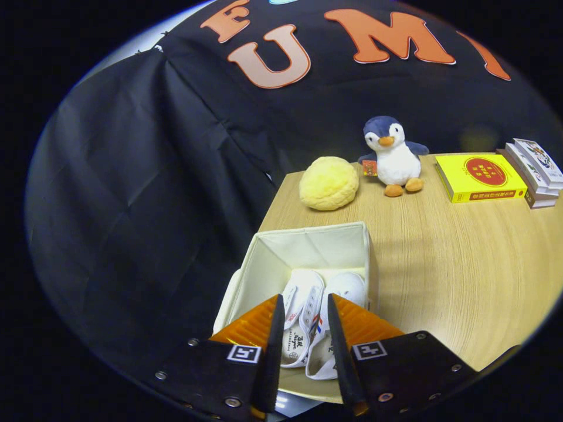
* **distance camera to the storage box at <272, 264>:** 13 in
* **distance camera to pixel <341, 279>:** 12 in
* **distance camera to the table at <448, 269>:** 9 in
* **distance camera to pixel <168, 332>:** 22 in
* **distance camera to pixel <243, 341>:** 3 in
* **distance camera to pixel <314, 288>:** 12 in
